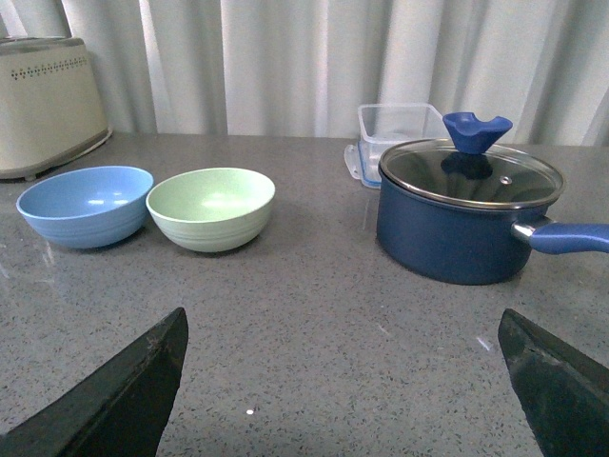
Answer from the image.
Operator: If the gripper heads right from where it is now, is it moving toward the blue bowl at (83, 221)?
Robot: nope
Operator: To reach the green bowl at (210, 209), does the blue bowl at (83, 221) need to go left or right, judging by the image?
Robot: right
